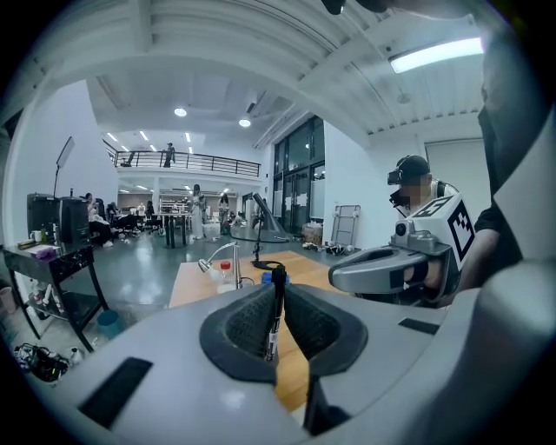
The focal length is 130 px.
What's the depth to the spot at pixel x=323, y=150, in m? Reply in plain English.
The distance between the lens and the spot at pixel x=323, y=150 is 3.77 m.

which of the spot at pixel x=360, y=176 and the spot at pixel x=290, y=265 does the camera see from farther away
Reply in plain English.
Looking at the spot at pixel x=360, y=176 and the spot at pixel x=290, y=265, the one further back is the spot at pixel x=360, y=176.

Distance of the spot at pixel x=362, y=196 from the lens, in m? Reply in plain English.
From the viewpoint of this photo, the spot at pixel x=362, y=196 is 2.59 m away.

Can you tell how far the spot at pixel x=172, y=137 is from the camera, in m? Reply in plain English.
The spot at pixel x=172, y=137 sits 3.88 m from the camera.

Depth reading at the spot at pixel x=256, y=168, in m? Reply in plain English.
The estimated depth of the spot at pixel x=256, y=168 from the camera is 6.08 m.

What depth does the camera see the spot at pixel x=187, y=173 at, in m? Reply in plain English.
In this image, the depth of the spot at pixel x=187, y=173 is roughly 4.56 m.

